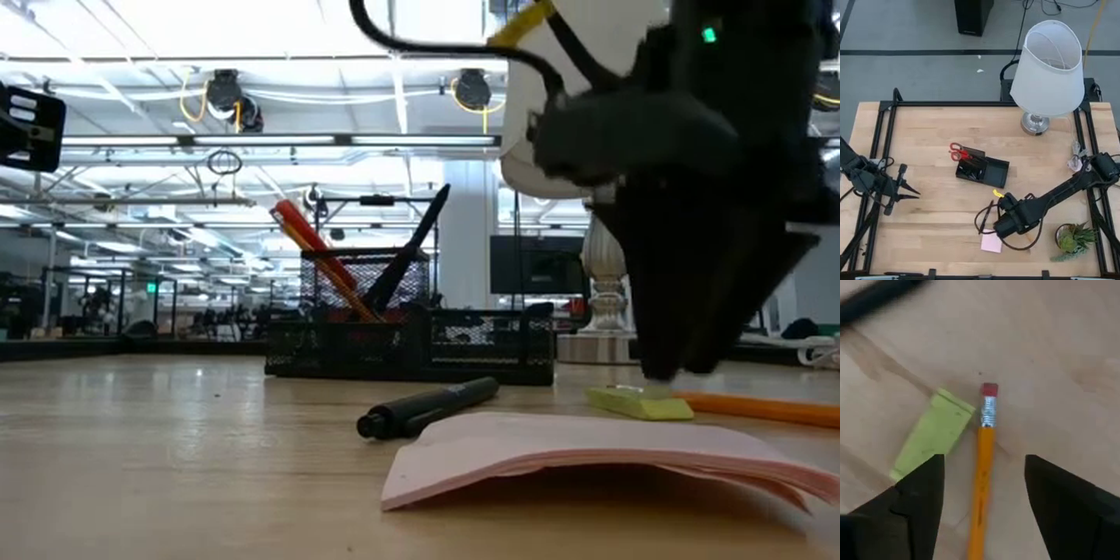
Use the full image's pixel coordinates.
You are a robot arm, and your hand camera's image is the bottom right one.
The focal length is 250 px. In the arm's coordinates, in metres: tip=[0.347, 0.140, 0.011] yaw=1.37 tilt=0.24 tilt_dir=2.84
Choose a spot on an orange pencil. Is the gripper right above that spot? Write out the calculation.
Orange pencil: pixel (981, 470)
Where the gripper would land: (981, 456)
Gap right in the picture ≈ 0.000 m
Gap up in the picture ≈ -0.007 m
Picture right, in the arm's axes = (cos(yaw), sin(yaw)) = (cos(1.37), sin(1.37)) = (0.199, 0.980)
Picture up, in the arm's axes = (-sin(yaw), cos(yaw)) = (-0.980, 0.199)
Move = gap right × picture right + gap up × picture up = 0.000 × (0.199, 0.980) + (-0.007) × (-0.980, 0.199) = (0.007, -0.001) m
Goal = tip + move = (0.347, 0.140) + (0.007, -0.001) = (0.354, 0.139) m
Distance to move = √(0.007² + (-0.001)²) = 0.007 m
Lined up (within 0.02 m)? 0.007 < 0.02, so yes
